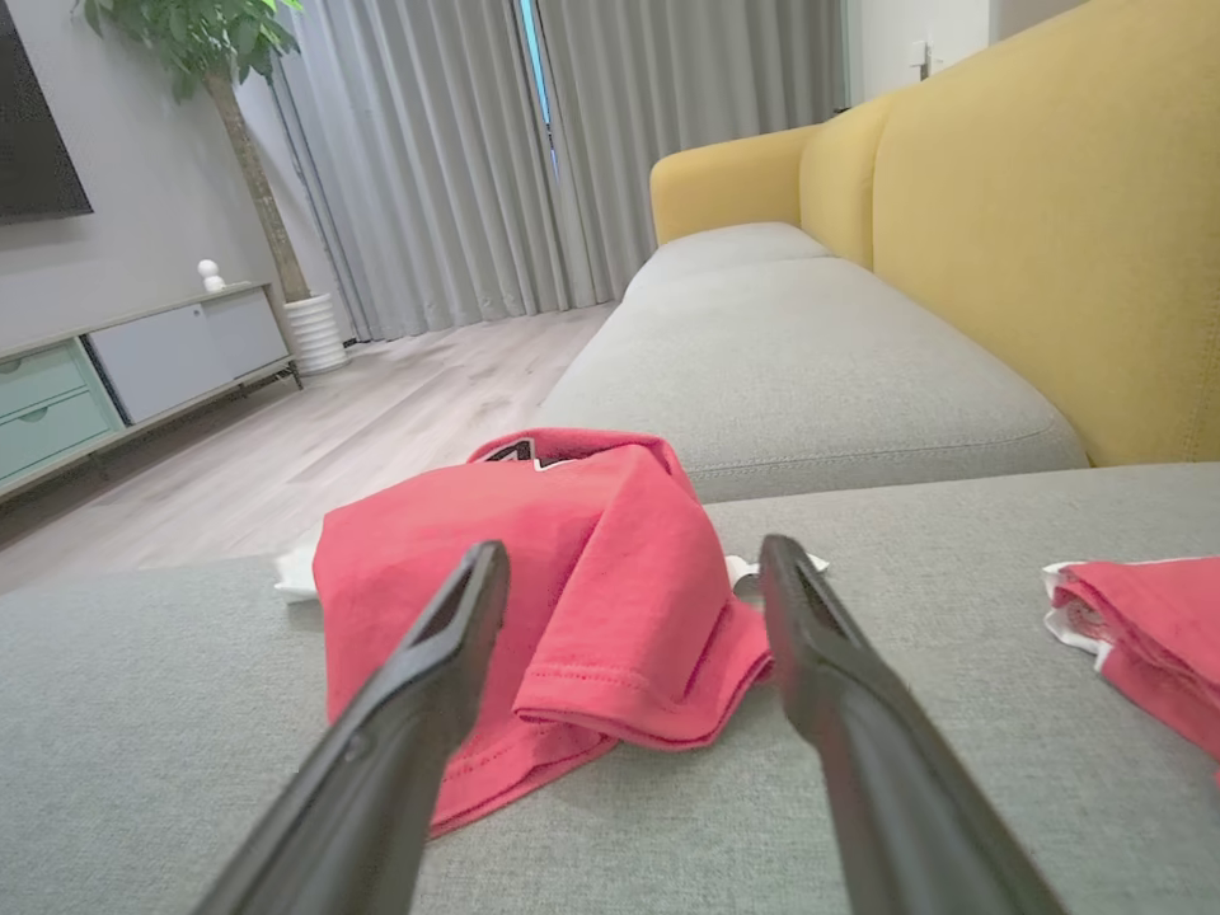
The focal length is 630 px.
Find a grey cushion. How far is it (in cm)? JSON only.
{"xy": [812, 389], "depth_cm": 60.9}
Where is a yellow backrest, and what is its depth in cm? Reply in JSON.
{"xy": [1158, 173], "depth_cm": 44.4}
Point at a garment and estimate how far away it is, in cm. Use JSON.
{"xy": [632, 652], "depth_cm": 21.2}
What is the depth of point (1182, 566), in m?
0.231
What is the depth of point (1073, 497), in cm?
35.3
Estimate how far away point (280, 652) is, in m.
0.325
